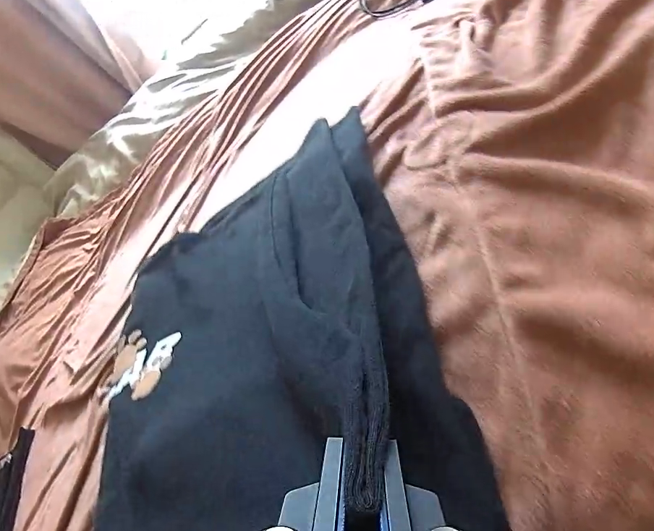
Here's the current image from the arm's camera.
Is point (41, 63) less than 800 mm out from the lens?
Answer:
No.
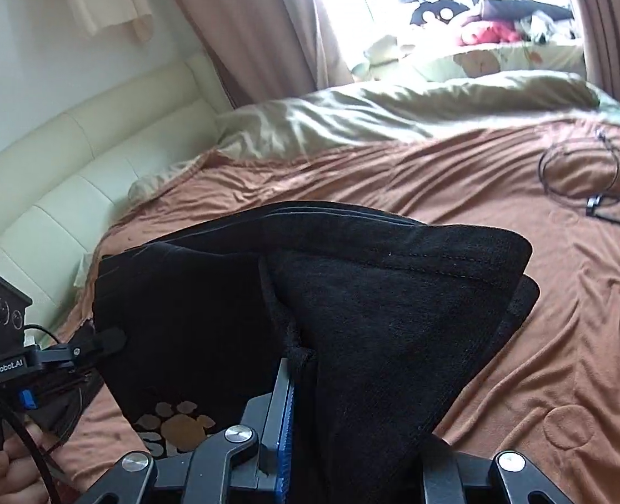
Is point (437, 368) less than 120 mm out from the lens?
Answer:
Yes.
